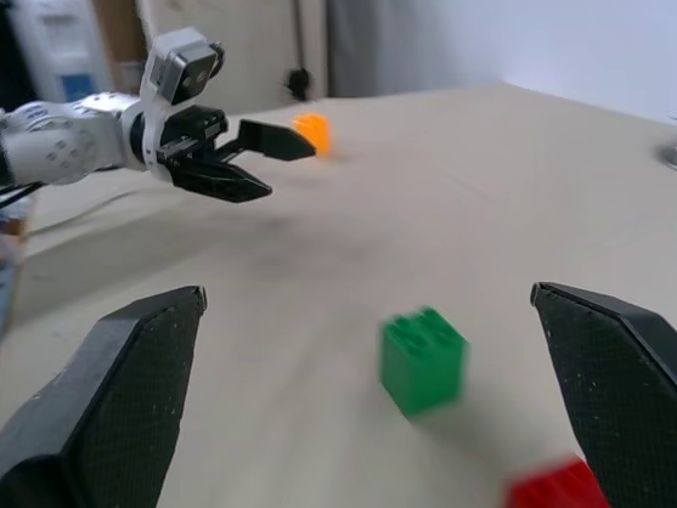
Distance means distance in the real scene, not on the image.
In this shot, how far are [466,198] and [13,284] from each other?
37.5 centimetres

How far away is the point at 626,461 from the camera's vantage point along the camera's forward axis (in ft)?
0.23

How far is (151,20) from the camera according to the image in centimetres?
104.5

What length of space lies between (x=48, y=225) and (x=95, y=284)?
130mm

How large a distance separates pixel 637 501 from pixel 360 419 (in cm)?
16.7

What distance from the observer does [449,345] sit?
216 mm

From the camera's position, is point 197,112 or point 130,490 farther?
point 197,112

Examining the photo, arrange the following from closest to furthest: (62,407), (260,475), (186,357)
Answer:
(62,407) → (186,357) → (260,475)

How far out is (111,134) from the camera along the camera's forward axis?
38.3 centimetres

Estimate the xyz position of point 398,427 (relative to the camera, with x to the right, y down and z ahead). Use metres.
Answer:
(0.028, 0.081, 0.221)

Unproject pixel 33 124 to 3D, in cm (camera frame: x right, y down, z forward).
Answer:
(-22.6, -9.6, 35.8)

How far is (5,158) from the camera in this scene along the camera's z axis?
34.8 centimetres

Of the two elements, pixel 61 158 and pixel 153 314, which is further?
pixel 61 158

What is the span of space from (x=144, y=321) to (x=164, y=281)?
0.28 meters

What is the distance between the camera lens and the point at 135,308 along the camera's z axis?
8.4 cm

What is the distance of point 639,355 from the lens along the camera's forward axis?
0.222 ft

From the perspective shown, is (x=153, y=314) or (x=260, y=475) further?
(x=260, y=475)

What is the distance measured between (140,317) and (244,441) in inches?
6.30

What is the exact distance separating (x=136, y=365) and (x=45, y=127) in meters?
0.36

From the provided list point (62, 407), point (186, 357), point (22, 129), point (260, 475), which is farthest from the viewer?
point (22, 129)

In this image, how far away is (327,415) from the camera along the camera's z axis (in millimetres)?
229

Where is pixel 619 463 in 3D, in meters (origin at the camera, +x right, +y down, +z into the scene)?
(0.043, 0.032, 0.071)

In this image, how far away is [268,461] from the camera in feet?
0.68
